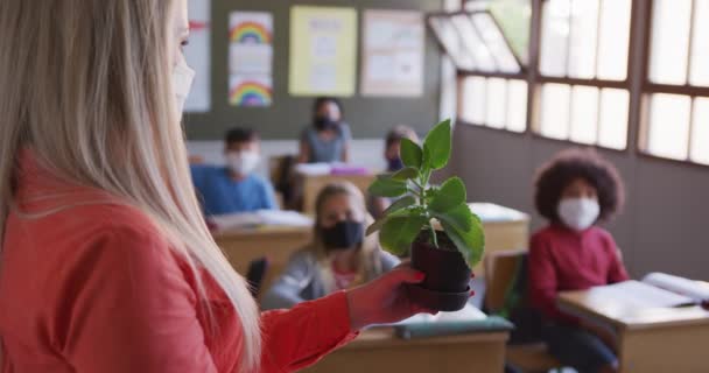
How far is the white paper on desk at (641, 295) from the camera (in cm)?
319.7
